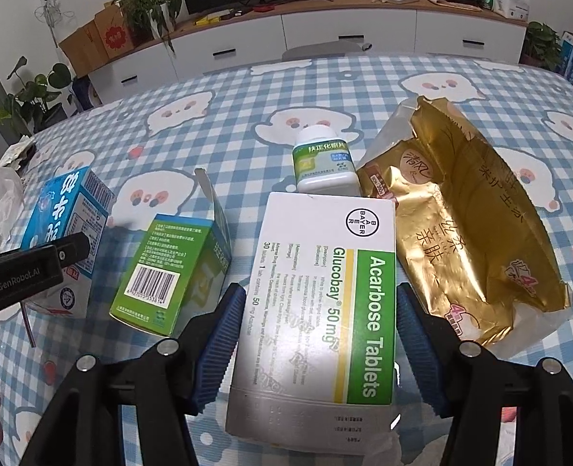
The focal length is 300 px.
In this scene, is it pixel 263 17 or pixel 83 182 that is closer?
pixel 83 182

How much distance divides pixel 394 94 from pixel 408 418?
0.314 m

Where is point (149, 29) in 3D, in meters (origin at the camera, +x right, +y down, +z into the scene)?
(-0.698, -0.946, 1.071)

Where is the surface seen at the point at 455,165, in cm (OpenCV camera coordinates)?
(10.6, -4.2, 16.3)

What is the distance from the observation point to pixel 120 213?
266 millimetres

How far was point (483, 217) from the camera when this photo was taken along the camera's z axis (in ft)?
0.470

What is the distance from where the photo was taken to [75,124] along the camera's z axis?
1.468ft

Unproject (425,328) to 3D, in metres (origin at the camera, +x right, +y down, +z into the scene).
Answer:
(0.043, 0.031, 0.083)

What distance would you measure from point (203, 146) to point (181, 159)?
27 millimetres

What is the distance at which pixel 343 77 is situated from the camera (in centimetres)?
33.4

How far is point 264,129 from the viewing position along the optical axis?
0.293 meters

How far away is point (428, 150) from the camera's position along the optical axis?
0.179m

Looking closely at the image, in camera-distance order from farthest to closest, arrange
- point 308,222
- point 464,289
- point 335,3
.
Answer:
point 335,3 > point 464,289 > point 308,222

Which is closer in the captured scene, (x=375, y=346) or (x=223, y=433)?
(x=375, y=346)

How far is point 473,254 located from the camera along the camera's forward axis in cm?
15.7

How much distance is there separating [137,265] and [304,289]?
10.7 cm

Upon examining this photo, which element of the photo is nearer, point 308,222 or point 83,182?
point 308,222

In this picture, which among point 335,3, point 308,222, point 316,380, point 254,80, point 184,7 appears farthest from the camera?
point 184,7

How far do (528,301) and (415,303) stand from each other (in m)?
0.078

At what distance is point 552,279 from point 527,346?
0.127 ft

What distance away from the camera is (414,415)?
13.2cm

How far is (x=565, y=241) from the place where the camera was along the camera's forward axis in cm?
15.9

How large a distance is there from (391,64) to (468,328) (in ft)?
1.146
